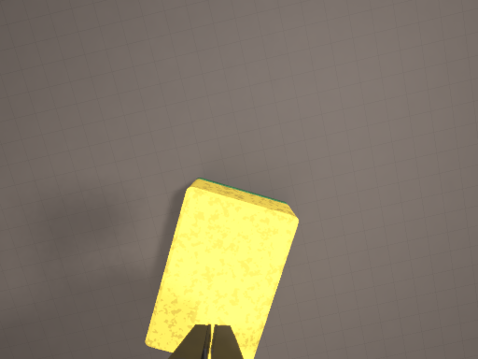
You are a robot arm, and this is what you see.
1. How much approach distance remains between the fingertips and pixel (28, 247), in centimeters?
About 8.0 cm, forward only.
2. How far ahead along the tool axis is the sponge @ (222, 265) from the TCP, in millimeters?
Approximately 45 mm.
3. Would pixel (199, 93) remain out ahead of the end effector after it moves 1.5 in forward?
yep
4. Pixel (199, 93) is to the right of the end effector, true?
nope
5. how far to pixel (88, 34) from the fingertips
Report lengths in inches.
My estimate: 6.7 in.
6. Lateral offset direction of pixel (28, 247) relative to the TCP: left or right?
Looks like left.
